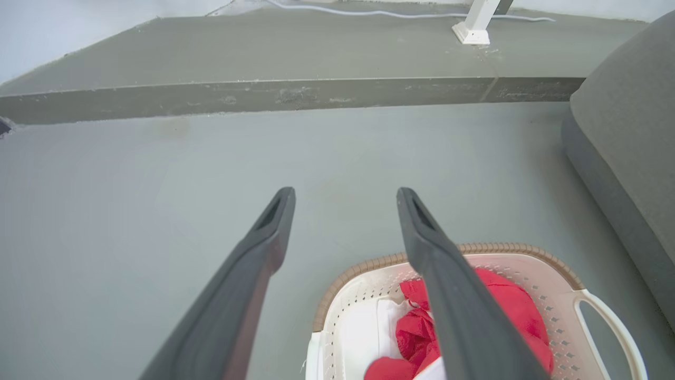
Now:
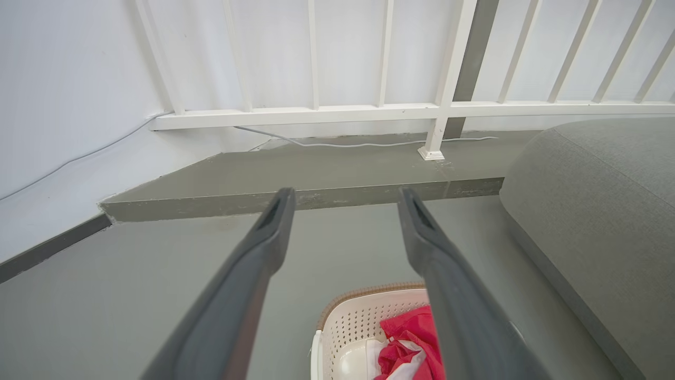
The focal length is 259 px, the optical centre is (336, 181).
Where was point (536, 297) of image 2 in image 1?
[589, 244]
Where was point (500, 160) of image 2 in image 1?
[562, 53]
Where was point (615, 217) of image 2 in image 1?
out of view
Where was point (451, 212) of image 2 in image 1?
[490, 123]
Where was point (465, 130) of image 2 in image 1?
[513, 6]
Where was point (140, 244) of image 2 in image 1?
[51, 158]
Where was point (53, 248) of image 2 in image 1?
out of view
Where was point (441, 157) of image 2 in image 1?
[485, 41]
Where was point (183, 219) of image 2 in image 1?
[111, 121]
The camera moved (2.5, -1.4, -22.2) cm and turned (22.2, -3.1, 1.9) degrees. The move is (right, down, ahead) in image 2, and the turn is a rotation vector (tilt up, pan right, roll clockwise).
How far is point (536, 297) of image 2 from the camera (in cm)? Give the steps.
In image 1: (589, 244)
Lens distortion: too large to triangulate
Estimated depth ≈ 56.1 cm
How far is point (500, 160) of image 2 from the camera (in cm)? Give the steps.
In image 1: (562, 53)
Lens distortion: too large to triangulate
Estimated depth ≈ 89.1 cm
